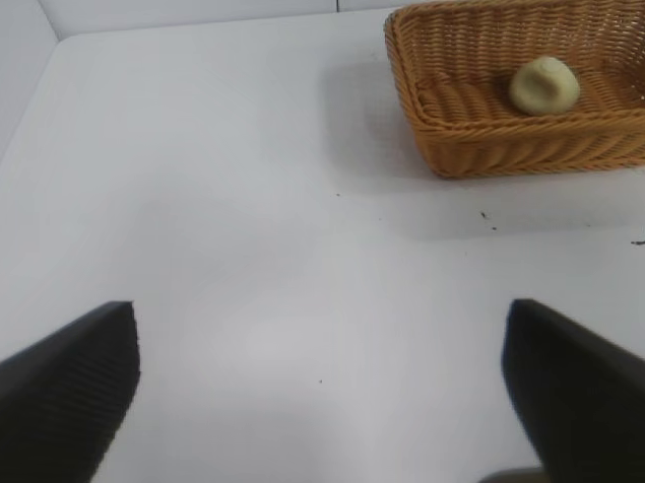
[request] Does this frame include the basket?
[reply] Yes
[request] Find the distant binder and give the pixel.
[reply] No distant binder in view, so I can't say.
